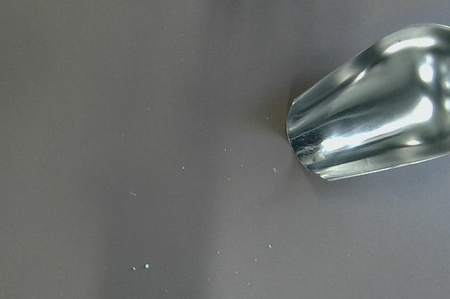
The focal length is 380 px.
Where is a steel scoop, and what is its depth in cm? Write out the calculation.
Position in the image: (389, 99)
Edges: (371, 45), (428, 159)
Size in the image = √((428 − 371)² + (159 − 45)²) = 127 px
Physical size ≈ 9.7 cm
Depth = focal length × physical size / size in the image = 380 × 9.7 / 127 = 29.0 cm
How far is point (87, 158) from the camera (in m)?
0.316
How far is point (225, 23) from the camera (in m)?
0.317
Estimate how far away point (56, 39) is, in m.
0.319
